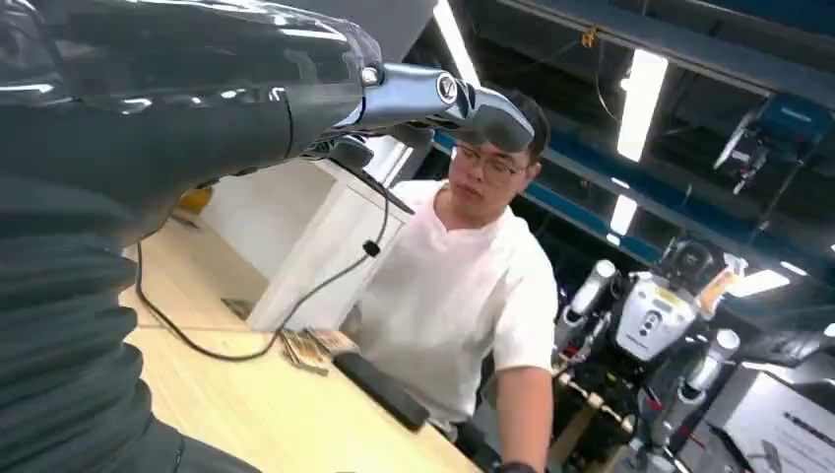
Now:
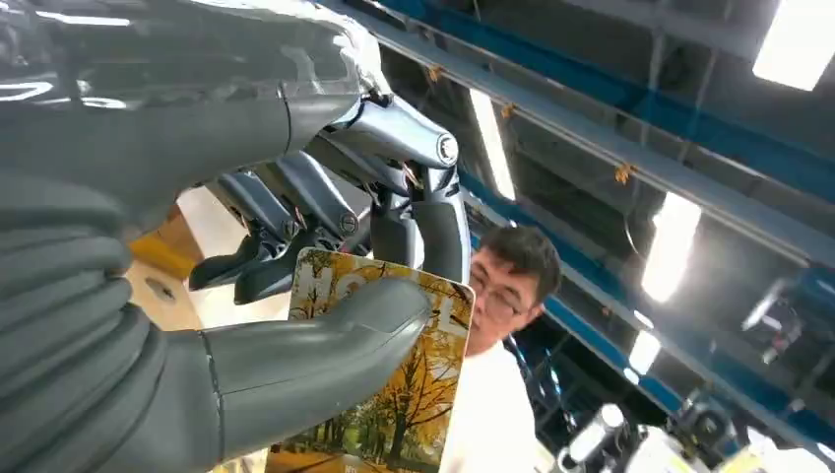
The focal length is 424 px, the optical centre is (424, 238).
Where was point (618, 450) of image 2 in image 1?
[613, 297]
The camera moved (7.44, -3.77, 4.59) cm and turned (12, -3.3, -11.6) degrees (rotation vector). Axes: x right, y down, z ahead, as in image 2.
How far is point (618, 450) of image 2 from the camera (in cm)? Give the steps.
In image 1: (613, 297)
Lens distortion: small
Corrected for the turn = (613, 297) rotated by (-12, 3.3, 11.6) degrees = (630, 438)
Disparity in x = 630 - 618 = 12 px
Pixels from centre = 630 - 424 = 206 px
Depth = (focal length * move right - pixels from centre * move ahead) / disparity = (424 * 7.44 - 206 * 4.59) / 12 = (3154.56 - 945.54) / 12 = 2209.02 / 12 = 184.1 cm
